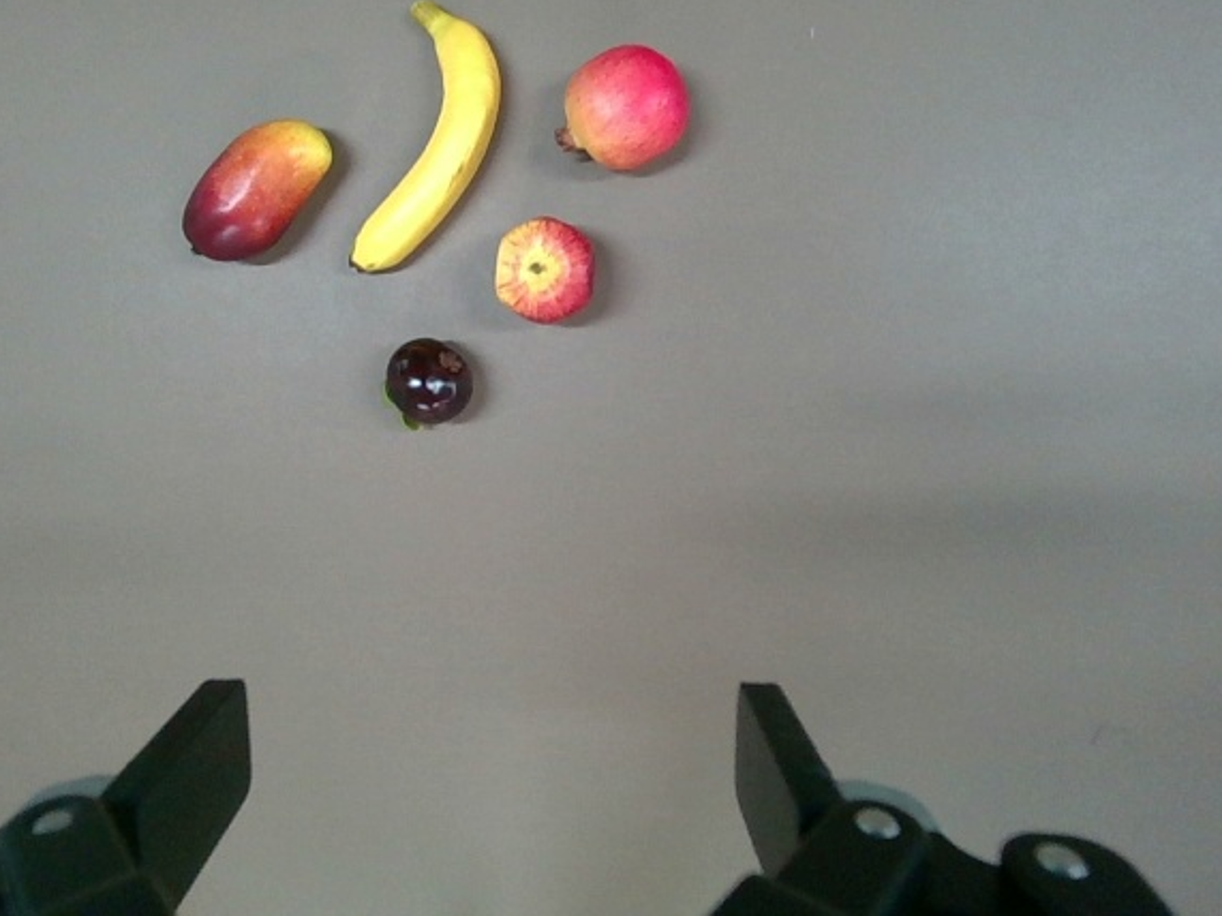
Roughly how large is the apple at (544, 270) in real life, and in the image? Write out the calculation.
True size ≈ 6.6 cm
Endpoints: (544, 219), (544, 322)
Size in pixels = 322 - 219 = 103 px
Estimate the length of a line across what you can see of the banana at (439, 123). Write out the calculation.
True size ≈ 16.7 cm
Endpoints: (406, 260), (465, 19)
Size in pixels = sqrt((465 - 406)^2 + (260 - 19)^2) = 248 px
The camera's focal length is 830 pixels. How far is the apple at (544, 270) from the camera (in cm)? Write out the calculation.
Distance from the camera = focal length * true size / size in pixels = 830 * 6.6 / 103 = 53.2 cm
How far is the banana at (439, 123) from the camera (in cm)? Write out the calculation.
Distance from the camera = focal length * true size / size in pixels = 830 * 16.7 / 248 = 55.9 cm
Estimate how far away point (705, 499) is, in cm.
60.1
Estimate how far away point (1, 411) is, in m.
0.662
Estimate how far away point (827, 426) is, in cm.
58.3
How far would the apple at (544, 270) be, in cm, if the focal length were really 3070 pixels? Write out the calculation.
Distance from the camera = focal length * true size / size in pixels = 3070 * 6.6 / 103 = 196.7 cm
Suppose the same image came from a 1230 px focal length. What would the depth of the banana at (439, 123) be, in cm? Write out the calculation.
Distance from the camera = focal length * true size / size in pixels = 1230 * 16.7 / 248 = 82.8 cm
